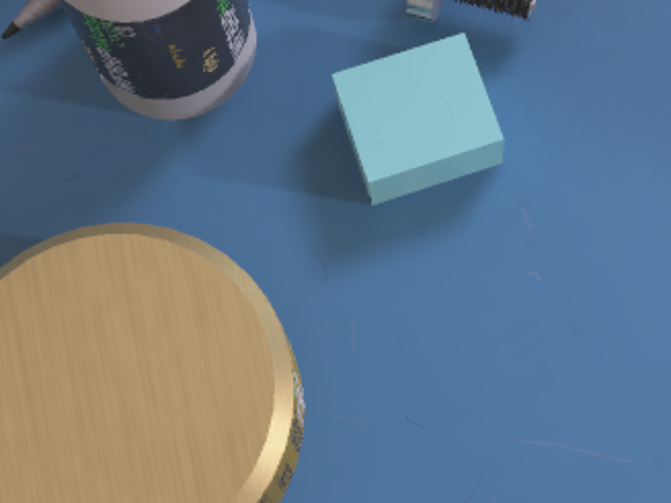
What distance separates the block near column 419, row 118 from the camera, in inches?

17.0

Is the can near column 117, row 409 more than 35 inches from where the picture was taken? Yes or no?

no

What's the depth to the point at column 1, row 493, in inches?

15.6

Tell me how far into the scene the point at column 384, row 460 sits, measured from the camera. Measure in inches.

16.8

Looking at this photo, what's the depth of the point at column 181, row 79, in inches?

17.0

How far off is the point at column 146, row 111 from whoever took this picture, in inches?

17.9

